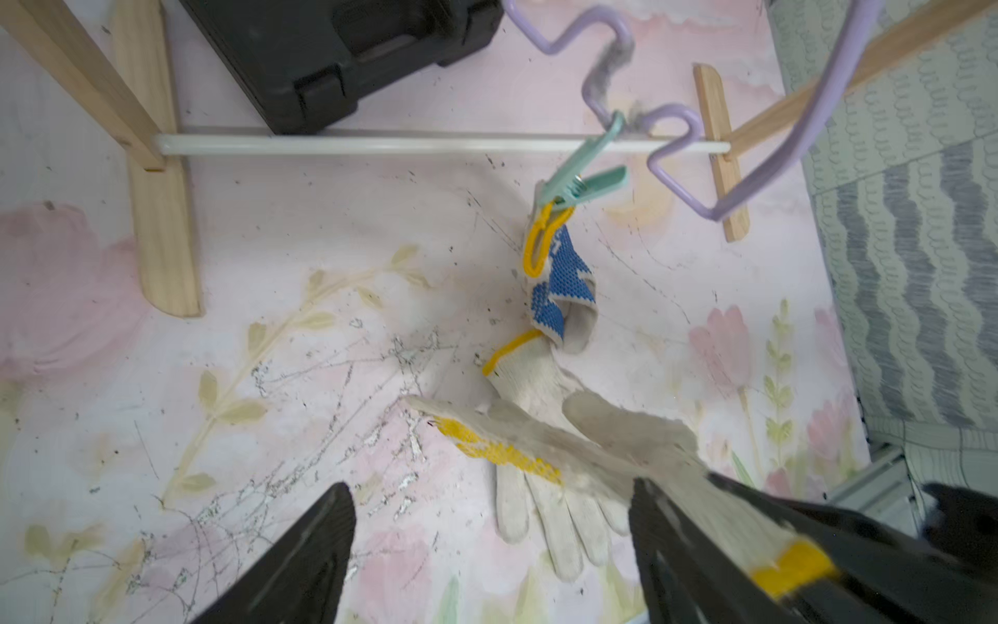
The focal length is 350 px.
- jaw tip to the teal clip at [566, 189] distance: 6.6 inches
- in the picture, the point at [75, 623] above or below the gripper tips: Below
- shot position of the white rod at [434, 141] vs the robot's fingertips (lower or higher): Higher
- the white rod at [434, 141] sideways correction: 2.0 inches left
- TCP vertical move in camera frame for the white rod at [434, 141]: Up
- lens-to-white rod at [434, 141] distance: 12.1 inches
